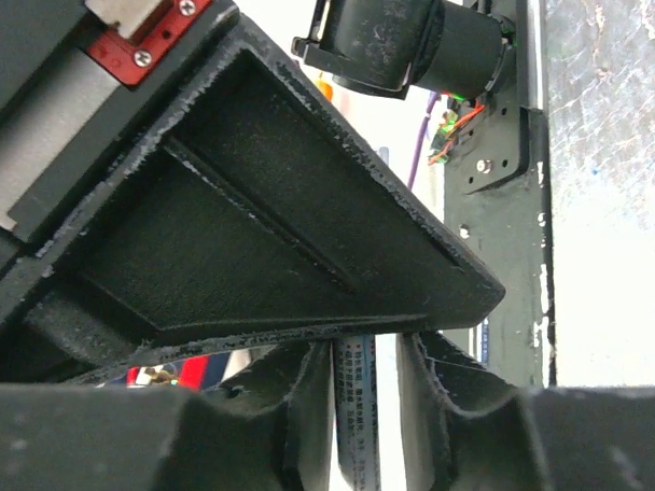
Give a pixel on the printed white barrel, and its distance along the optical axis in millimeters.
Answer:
(354, 401), 113 millimeters

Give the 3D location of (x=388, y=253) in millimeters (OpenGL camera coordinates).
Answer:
(14, -2, -103)

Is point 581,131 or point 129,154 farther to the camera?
point 581,131

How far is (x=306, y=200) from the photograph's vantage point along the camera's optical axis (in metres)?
0.10

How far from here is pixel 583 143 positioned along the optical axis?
0.26 m

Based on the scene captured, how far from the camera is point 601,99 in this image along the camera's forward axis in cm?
25.5

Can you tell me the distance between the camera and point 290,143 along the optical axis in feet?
0.30

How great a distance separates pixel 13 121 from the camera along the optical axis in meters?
0.07

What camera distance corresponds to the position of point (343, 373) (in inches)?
4.41

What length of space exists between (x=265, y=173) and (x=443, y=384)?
5.2cm

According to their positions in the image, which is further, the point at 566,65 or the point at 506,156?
the point at 506,156

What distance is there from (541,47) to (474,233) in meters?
0.14

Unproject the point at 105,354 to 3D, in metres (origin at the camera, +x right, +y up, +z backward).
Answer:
(-0.041, -0.020, -0.090)

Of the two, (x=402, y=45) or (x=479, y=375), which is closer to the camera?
(x=479, y=375)

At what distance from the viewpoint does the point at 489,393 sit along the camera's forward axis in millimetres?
70

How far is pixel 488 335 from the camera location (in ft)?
1.06

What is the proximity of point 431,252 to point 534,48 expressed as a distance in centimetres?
28.0
